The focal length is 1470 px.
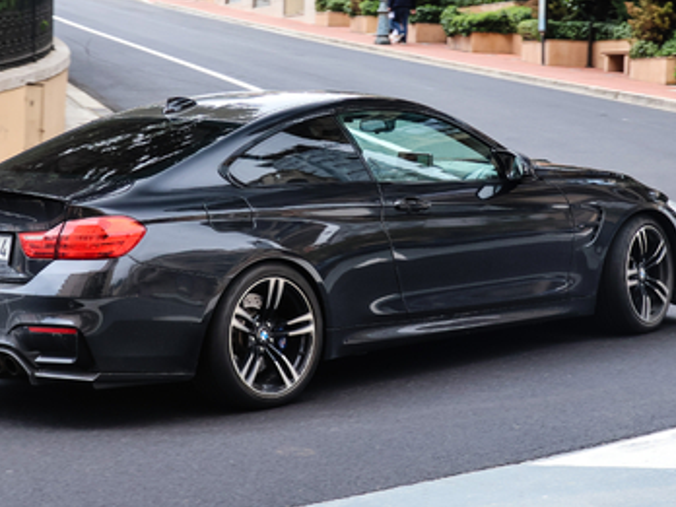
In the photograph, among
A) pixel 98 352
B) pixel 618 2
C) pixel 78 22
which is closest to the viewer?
pixel 98 352

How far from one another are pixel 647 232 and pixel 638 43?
22.6 m

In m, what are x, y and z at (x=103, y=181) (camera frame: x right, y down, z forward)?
(-1.00, -0.31, 6.22)

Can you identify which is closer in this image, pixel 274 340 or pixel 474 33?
pixel 274 340

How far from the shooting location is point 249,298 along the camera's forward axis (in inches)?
248

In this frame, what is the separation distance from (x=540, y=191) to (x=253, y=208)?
183cm

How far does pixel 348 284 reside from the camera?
6615 mm

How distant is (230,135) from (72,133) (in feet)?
3.27

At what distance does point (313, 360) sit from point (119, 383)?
925 mm

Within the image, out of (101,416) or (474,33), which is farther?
(474,33)

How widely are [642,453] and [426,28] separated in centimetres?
3647

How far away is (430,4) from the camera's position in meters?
42.8

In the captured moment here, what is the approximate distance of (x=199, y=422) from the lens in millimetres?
6300

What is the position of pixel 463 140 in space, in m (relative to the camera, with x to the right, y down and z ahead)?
(0.64, -0.57, 7.42)

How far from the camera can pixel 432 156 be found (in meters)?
7.23

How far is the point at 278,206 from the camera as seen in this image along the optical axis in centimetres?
642

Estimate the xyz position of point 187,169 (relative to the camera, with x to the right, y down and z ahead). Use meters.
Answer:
(-0.65, -0.36, 6.30)

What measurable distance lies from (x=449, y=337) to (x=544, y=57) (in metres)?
27.2

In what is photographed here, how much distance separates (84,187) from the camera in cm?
617

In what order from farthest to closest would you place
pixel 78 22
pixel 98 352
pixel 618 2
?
1. pixel 78 22
2. pixel 618 2
3. pixel 98 352

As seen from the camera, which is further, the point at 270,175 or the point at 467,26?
the point at 467,26

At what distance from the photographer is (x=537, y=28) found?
34387mm

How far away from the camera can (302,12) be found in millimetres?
56146
